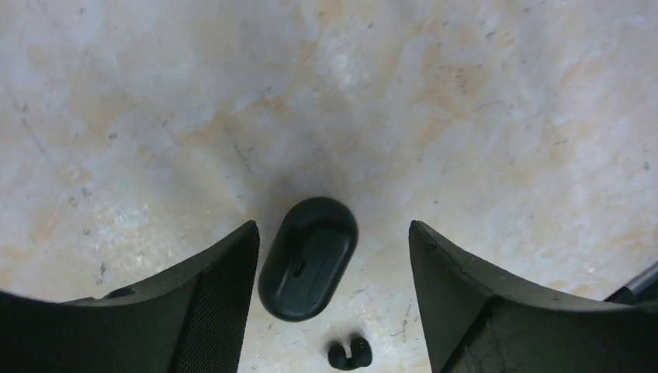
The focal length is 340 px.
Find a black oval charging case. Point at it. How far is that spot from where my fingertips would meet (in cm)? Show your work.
Where the fingertips would meet: pixel (334, 230), depth ≈ 14.9 cm
Black oval charging case: pixel (313, 245), depth ≈ 15.9 cm
Ahead = object depth − fingertip depth = 15.9 − 14.9 = 1.0 cm
Right of the fingertips ≈ -1.0 cm
Down from the fingertips ≈ 0.8 cm
Straight-line distance = √(ahead² + right² + down²) = √(1.0² + (-1.0)² + 0.8²) = 1.6 cm
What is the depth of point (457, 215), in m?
0.201
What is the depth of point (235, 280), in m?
0.113
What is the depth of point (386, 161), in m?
0.180
